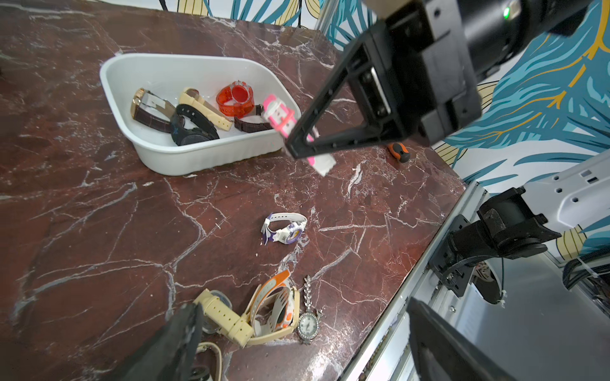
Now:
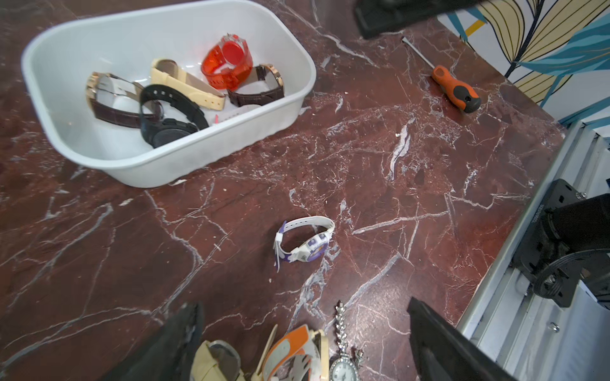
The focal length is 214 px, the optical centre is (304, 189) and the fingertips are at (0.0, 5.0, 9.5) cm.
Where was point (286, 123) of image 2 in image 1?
[275, 148]
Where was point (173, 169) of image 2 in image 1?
[193, 163]
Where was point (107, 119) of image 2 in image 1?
[143, 121]
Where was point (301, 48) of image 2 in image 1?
[291, 98]
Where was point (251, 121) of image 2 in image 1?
[252, 140]
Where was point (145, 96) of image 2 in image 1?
[176, 110]
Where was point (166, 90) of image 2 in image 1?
[190, 109]
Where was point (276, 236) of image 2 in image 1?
[265, 221]
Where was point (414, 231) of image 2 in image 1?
[362, 235]
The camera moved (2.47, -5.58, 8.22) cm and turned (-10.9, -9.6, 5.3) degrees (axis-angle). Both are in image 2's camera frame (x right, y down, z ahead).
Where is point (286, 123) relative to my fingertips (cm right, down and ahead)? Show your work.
Match in image 1: (275, 148)
Lens distortion: small
Corrected for the turn = (275, 148) rotated by (10.9, 9.6, -5.3) degrees = (305, 106)
Disparity in x = 305 - 286 = 19 px
Pixels from centre = 305 - 304 = 1 px
Depth = (focal length * move right - pixels from centre * move ahead) / disparity = (214 * 2.47 - 1 * 8.22) / 19 = (528.58 - 8.22) / 19 = 520.36 / 19 = 27.4 cm
Right of the camera ≈ -2.3 cm
Down from the camera ≈ -7.9 cm
Offset = (right, down, depth) - fingertips = (-2.3, -7.9, 27.4) - (0.0, 5.0, 9.5) = (-2.3, -12.9, 17.9) cm
Between the fingers? no
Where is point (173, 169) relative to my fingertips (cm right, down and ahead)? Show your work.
Match in image 1: (193, 163)
Lens distortion: small
Corrected for the turn = (193, 163) rotated by (10.9, 9.6, -5.3) degrees = (229, 132)
Disparity in x = 229 - 173 = 56 px
Pixels from centre = 229 - 304 = -75 px
Depth = (focal length * move right - pixels from centre * move ahead) / disparity = (214 * 2.47 - (-75) * 8.22) / 56 = (528.58 - (-616.5)) / 56 = 1145.08 / 56 = 20.4 cm
Right of the camera ≈ -12.6 cm
Down from the camera ≈ -1.8 cm
Offset = (right, down, depth) - fingertips = (-12.6, -1.8, 20.4) - (0.0, 5.0, 9.5) = (-12.6, -6.8, 10.9) cm
Between the fingers? no
